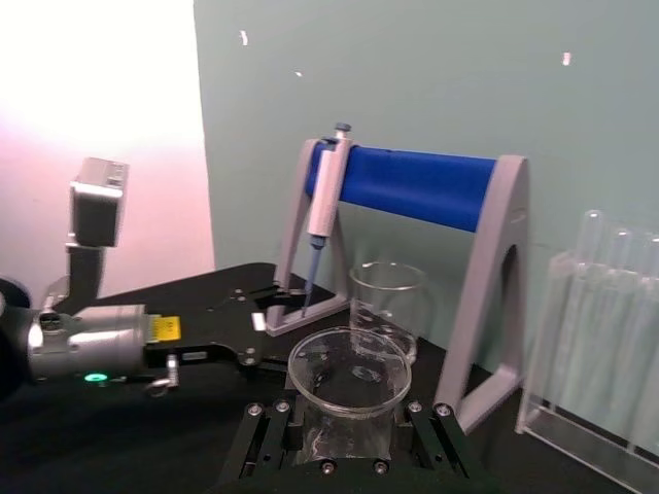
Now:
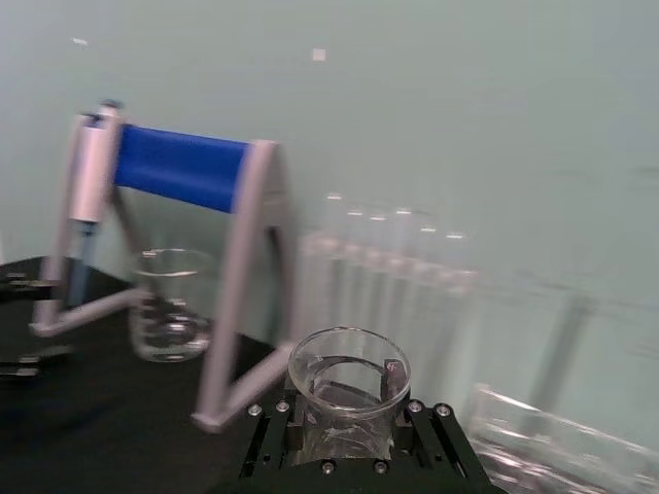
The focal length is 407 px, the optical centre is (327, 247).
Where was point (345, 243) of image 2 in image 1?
[606, 266]
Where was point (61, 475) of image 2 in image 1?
hidden
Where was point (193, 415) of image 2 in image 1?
hidden
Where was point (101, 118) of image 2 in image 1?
[334, 142]
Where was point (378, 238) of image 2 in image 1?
[654, 262]
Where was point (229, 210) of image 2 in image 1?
[467, 227]
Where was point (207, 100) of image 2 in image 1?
[425, 117]
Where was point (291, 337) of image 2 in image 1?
[512, 362]
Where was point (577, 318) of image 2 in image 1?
out of view
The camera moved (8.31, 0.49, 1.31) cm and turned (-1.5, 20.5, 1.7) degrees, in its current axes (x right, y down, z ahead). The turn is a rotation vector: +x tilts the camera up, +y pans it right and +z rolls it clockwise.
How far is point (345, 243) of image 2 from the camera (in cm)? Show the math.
In image 1: (606, 266)
Lens distortion: small
Corrected for the turn = (606, 266) rotated by (1.5, -20.5, -1.7) degrees = (428, 248)
Disparity in x = 428 − 345 = 83 px
Pixels from centre = 428 − 327 = 101 px
Depth = (focal length × move right − pixels from centre × move ahead) ÷ disparity = (407 × 8.31 − 101 × 1.31) ÷ 83 = (3382.17 − 132.31) ÷ 83 = 3249.86 ÷ 83 = 39.2 cm
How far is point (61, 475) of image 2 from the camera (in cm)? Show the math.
In image 1: hidden, so can't triangulate
Estimated depth ≈ 33.4 cm
